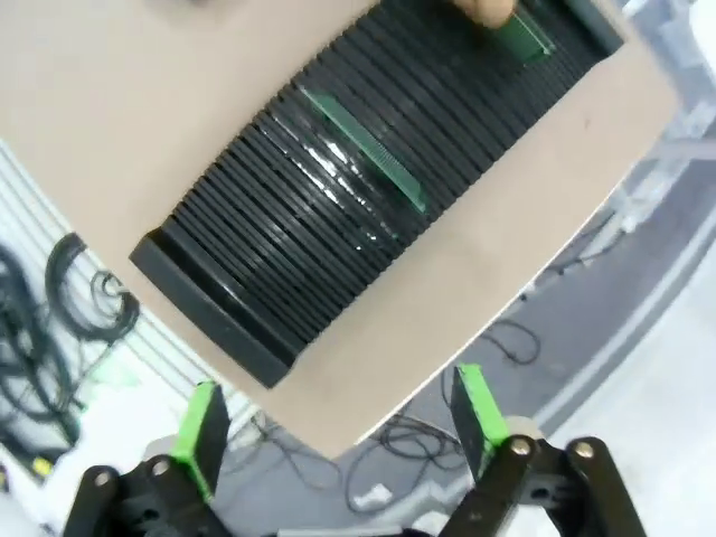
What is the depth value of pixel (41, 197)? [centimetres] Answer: Approx. 49.0 centimetres.
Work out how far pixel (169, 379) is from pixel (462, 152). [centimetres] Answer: Approx. 50.3 centimetres.
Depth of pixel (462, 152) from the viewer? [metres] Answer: Approx. 0.336 metres.
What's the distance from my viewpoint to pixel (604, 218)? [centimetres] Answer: Approx. 130.4 centimetres.
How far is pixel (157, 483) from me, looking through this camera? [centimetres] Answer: Approx. 8.4 centimetres.
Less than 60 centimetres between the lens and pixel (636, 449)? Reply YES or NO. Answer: NO.
